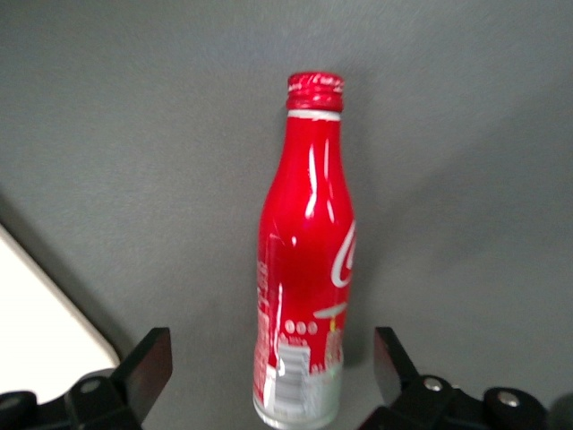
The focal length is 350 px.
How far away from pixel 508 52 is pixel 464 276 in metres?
0.128

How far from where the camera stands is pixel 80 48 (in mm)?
189

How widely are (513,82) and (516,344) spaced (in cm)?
15.8

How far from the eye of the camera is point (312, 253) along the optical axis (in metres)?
0.152

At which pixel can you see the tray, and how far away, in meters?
(36, 305), 0.215 meters

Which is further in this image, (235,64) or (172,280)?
(172,280)

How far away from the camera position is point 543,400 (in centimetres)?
22.3

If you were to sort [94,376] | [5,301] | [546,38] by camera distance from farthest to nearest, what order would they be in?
[5,301]
[546,38]
[94,376]

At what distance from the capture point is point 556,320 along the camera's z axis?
8.36 inches

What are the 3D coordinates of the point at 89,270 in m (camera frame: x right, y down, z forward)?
(-0.126, 0.035, 0.215)

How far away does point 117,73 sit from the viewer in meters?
0.192

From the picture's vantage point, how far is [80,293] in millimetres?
218

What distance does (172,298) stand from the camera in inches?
8.53

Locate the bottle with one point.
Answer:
(309, 233)

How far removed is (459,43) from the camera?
0.602 ft

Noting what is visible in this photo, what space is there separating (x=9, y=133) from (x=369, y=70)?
0.689 ft

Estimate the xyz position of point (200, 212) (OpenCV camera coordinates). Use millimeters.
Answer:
(-53, -2, 206)

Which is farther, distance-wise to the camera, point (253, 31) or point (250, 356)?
point (250, 356)

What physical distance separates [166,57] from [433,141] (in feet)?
0.511
